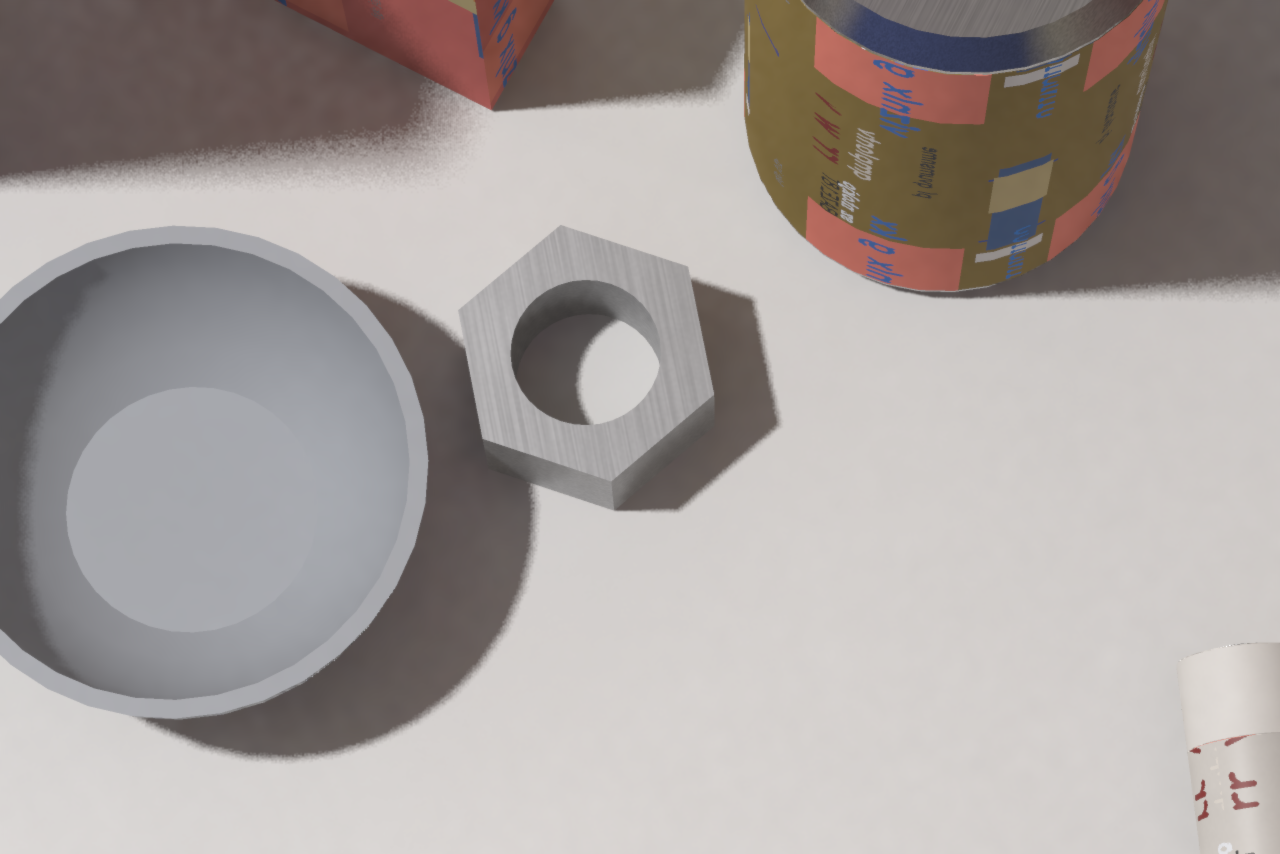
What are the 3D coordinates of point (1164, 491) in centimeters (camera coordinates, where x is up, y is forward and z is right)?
(-1.1, 82.5, 8.7)

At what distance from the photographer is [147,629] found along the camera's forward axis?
81.7 centimetres

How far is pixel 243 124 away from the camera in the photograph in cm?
84.4

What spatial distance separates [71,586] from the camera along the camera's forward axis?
32.20 inches

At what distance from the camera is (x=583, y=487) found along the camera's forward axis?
817 millimetres

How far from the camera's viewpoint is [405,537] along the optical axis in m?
0.793

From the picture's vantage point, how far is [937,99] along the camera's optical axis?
0.732 meters

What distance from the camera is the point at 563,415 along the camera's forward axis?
32.68 inches

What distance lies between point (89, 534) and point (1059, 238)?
0.168m

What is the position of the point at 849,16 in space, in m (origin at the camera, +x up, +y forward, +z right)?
(0.060, 0.720, 0.030)

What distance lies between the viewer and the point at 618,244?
0.816m

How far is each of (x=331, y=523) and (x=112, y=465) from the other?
3.8 cm

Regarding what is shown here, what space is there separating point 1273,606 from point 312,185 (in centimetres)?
17.6

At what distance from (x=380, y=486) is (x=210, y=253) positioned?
47 mm
